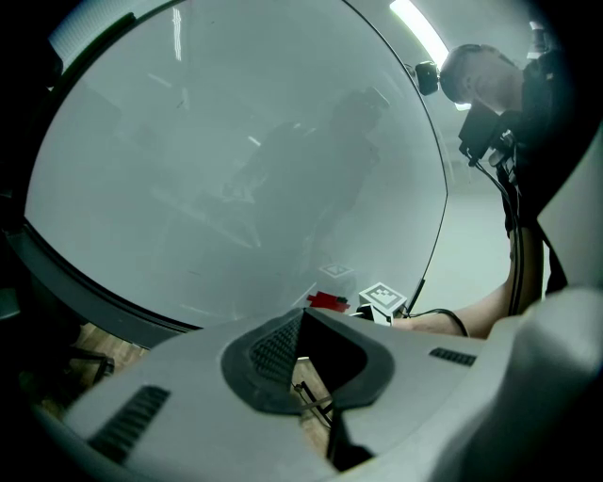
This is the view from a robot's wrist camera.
**Report the depth value at the spot at (380, 259). In mm, please.**
285

**Give me the depth of the spot at (411, 164). In mm, please.**
280

**Checking: how far is the spot at (380, 305) from my camera right now (mm)?**
196

**Which of the spot at (411, 224) and the spot at (256, 126) is the camera farther from?**
spot at (411, 224)

**Camera distance of the spot at (261, 149) (mm)?**
136

**Along the viewing direction, how far away is the spot at (258, 326) (mm)?**
75

**Using depth, how far is the spot at (380, 305) from the spot at (411, 164) (mm)?**
340

